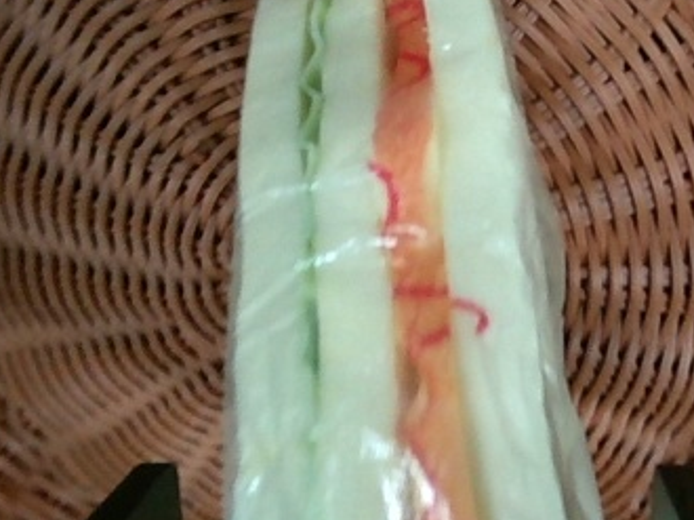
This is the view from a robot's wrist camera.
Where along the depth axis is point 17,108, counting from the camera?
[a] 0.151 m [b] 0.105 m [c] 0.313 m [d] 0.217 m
d
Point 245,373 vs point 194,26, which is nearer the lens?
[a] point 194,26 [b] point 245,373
b
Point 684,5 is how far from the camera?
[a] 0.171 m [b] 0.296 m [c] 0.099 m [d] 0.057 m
a
